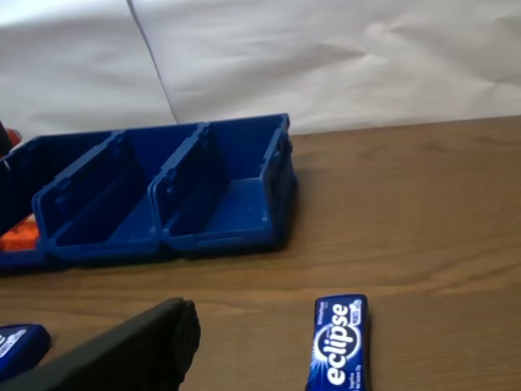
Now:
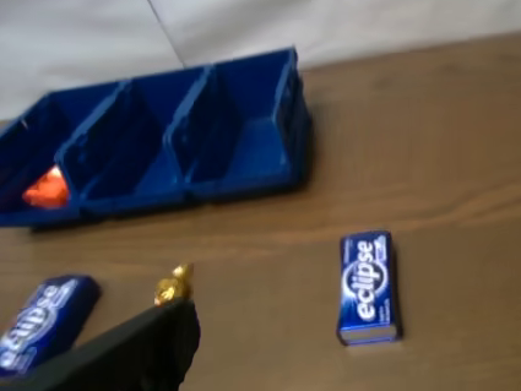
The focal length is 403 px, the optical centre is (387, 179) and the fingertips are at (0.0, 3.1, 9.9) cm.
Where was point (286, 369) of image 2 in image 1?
out of view
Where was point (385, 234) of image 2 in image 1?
[361, 298]
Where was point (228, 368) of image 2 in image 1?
out of view
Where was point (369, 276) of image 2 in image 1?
[342, 340]
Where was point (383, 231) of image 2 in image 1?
[359, 294]
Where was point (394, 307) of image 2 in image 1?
[365, 373]
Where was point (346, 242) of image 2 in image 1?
[321, 303]
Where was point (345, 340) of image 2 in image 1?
out of view
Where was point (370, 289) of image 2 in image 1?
[342, 353]
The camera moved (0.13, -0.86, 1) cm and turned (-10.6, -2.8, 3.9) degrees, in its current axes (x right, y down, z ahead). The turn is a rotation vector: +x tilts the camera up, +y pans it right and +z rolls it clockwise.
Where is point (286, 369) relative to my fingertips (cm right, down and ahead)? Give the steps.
Match in image 1: out of view, so can't triangulate
Depth by eye ≈ 25.6 cm
Right of the camera ≈ -6.5 cm
Down from the camera ≈ 12.2 cm
From the fingertips = (right, down, depth) - fingertips = (-6.5, 12.2, 25.6) - (0.0, 3.1, 9.9) = (-6.5, 9.1, 15.7) cm
Between the fingers? no
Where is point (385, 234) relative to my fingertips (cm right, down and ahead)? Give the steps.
Match in image 1: (361, 298)
Lens distortion: small
Without the rotation = (361, 298) rotated by (10.6, 2.8, -3.9) degrees = (387, 221)
Parallax in y = 221 - 234 = -13 px
Pixels from centre = 221 - 179 = 42 px
Depth = (focal length · move down - pixels from centre · move ahead) / parallax = (403 · (-0.86) - 42 · 1) / (-13) = (-346.58 - 42) / (-13) = -388.58 / (-13) = 29.9 cm
Right of the camera = (x - centre x) · depth / focal length = (385 - 387) · 29.9 / 403 = -0.1 cm
Down from the camera = (y - centre y) · depth / focal length = (234 - 179) · 29.9 / 403 = 4.1 cm
From the fingertips = (right, down, depth) - fingertips = (-0.1, 4.1, 29.9) - (0.0, 3.1, 9.9) = (-0.1, 1.0, 20.0) cm
Between the fingers? no
